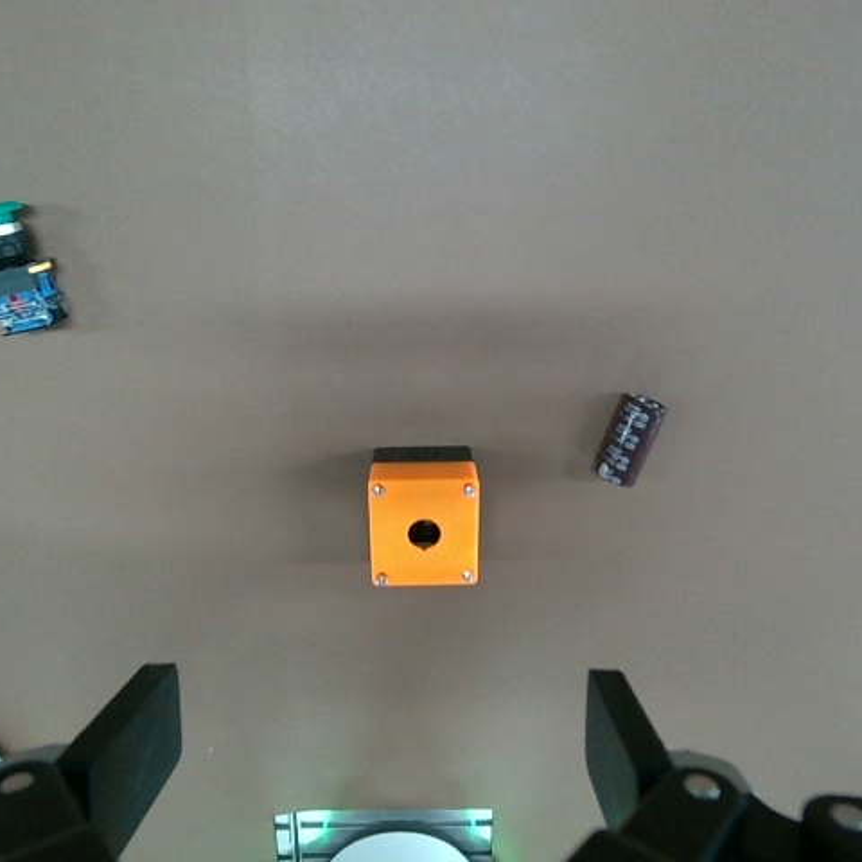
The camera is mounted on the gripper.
Question: Side offset from my fingertips to the orange box at (421, 485)? [metres]
Answer: Right by 0.004 m.

